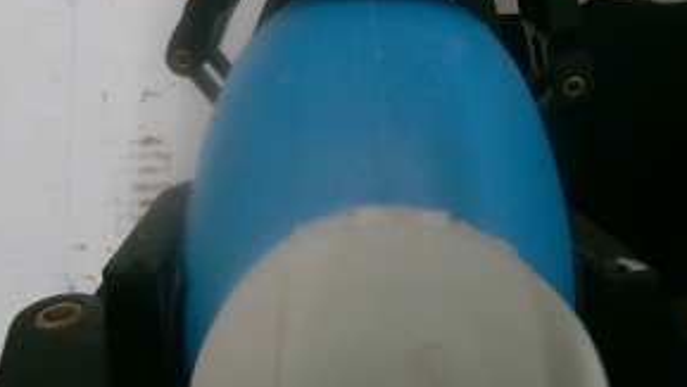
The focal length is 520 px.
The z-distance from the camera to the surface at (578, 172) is 45 cm.
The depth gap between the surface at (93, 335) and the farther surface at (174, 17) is 30 cm.
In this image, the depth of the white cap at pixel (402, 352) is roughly 6 cm.
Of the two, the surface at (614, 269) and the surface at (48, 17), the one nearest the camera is the surface at (614, 269).
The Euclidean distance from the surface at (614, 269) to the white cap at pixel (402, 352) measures 4 cm.
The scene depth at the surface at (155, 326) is 7 cm.
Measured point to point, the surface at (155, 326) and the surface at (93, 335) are 1 cm apart.
